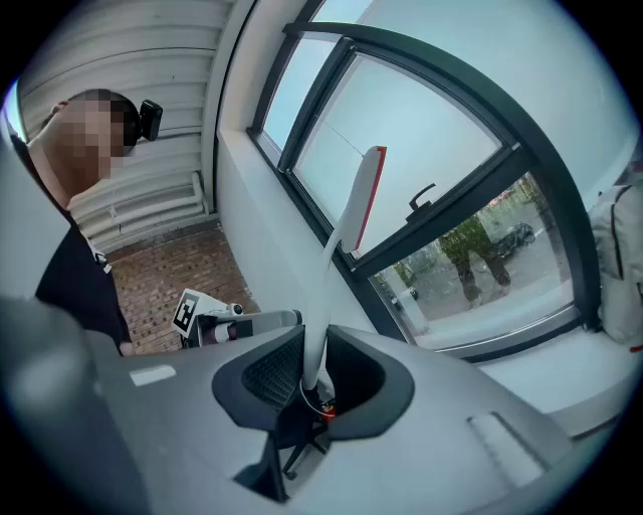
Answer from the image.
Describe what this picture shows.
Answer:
A fisheye view from a grey device shows a long white object with a red edge held near a dark-framed window, with a person in dark clothes on the left and a brick-patterned floor below.
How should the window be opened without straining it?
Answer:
Turn its handle gently first.
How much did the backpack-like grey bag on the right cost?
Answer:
I can't tell its price from the photo.
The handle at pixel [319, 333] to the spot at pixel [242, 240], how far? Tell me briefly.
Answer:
~47.6 inches
